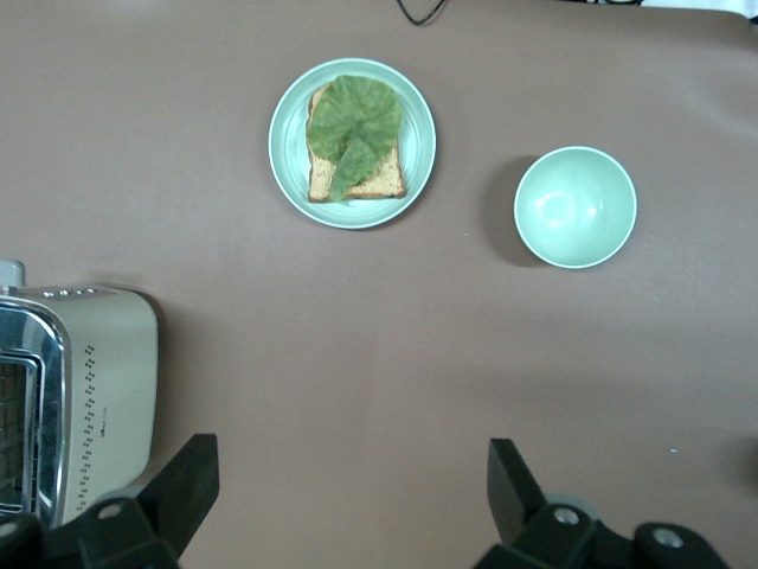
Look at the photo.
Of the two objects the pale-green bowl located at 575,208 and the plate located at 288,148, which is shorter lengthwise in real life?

the pale-green bowl

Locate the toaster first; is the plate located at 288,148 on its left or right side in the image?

right

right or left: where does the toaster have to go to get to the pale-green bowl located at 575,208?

right

